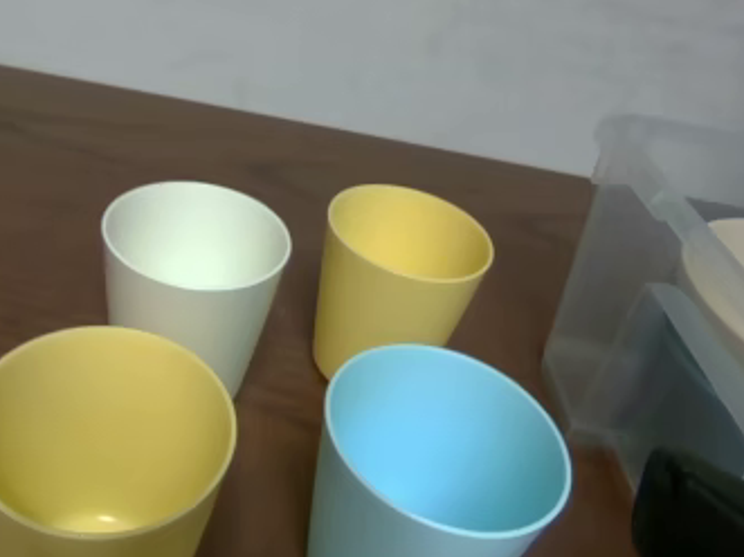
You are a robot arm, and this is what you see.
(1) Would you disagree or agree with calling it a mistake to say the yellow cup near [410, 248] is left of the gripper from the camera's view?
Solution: agree
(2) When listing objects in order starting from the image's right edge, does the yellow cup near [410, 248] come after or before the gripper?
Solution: before
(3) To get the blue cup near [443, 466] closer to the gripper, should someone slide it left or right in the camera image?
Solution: left
